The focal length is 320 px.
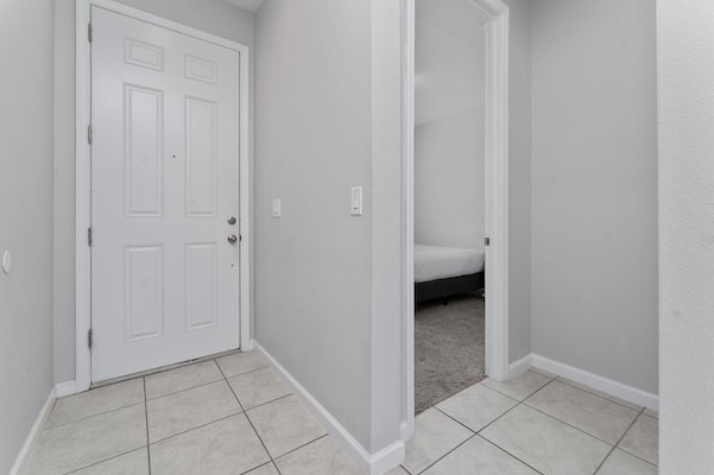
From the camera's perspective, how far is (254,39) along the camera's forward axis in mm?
2437

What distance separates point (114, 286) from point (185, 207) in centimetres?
64

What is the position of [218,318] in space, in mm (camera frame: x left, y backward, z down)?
(1012, -2338, 595)

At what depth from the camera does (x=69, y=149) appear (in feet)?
6.01

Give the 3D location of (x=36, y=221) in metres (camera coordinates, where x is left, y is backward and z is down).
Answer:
(1.50, -1.52, -0.07)

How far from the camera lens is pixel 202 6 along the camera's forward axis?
224 cm

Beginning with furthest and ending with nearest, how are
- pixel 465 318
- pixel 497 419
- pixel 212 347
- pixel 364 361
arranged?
pixel 465 318, pixel 212 347, pixel 497 419, pixel 364 361

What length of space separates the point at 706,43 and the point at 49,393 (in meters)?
2.77

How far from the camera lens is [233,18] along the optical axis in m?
2.36

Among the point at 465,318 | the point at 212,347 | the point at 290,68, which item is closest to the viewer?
the point at 290,68

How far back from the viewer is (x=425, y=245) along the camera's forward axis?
5156mm

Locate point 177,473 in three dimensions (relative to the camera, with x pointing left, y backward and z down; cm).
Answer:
(70, -125, 92)

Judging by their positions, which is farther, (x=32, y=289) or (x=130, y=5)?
(x=130, y=5)

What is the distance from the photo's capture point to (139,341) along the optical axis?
6.77 ft

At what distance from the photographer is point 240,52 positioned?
239 centimetres

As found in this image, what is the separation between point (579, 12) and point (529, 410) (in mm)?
2304

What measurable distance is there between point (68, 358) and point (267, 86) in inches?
80.2

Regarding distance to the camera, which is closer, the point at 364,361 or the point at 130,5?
the point at 364,361

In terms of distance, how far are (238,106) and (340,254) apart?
1640 mm

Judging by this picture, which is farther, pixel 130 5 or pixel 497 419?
pixel 130 5

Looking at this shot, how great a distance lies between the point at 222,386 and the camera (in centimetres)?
192

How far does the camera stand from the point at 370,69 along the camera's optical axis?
122 cm

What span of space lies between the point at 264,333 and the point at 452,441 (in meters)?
1.41
